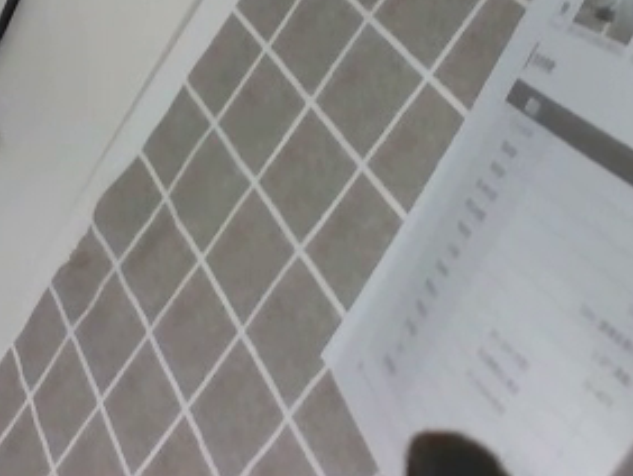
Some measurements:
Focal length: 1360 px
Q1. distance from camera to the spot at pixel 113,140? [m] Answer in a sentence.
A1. From the viewpoint of this photo, the spot at pixel 113,140 is 0.639 metres away.

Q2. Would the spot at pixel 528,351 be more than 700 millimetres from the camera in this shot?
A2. Nope

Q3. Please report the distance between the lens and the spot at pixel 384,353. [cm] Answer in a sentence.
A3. Measured from the camera, the spot at pixel 384,353 is 44.1 centimetres away.

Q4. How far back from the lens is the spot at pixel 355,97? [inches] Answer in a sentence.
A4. The camera is separated from the spot at pixel 355,97 by 19.4 inches.

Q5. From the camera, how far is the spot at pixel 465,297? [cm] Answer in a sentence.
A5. Seen from the camera, the spot at pixel 465,297 lies at a depth of 41.7 centimetres.

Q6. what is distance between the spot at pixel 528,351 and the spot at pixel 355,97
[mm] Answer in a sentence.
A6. A string stretched from the spot at pixel 528,351 to the spot at pixel 355,97 would measure 139 millimetres.

